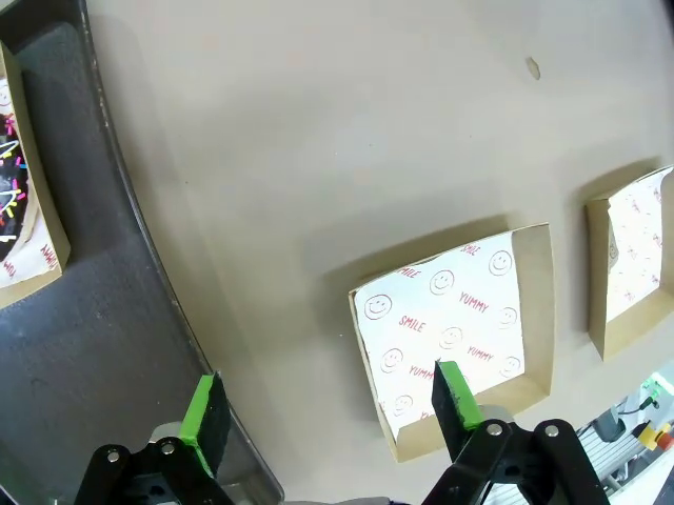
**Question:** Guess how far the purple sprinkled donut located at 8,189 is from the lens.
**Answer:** approx. 142 mm

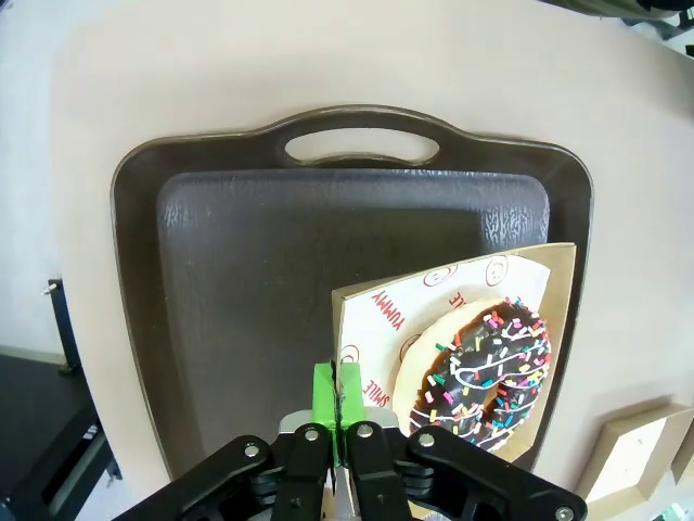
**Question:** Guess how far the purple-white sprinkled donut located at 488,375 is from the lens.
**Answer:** approx. 163 mm

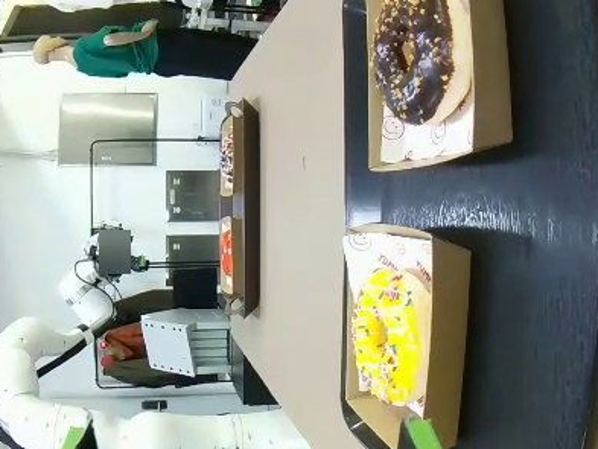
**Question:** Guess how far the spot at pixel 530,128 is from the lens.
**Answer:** approx. 271 mm

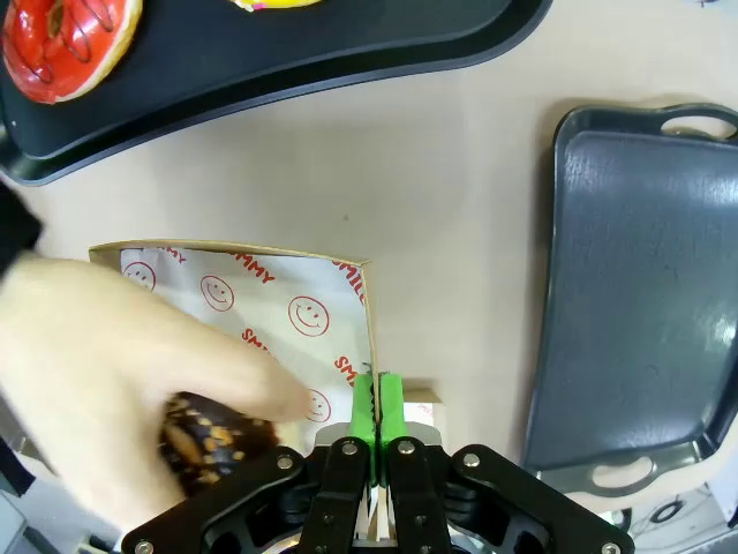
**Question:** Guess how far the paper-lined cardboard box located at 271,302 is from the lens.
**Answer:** approx. 153 mm

